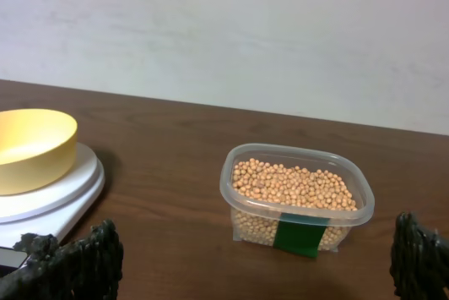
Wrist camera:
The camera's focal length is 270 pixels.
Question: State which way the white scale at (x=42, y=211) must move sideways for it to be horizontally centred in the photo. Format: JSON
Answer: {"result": "right"}

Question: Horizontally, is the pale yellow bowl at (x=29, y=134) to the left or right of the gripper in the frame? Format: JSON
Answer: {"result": "left"}

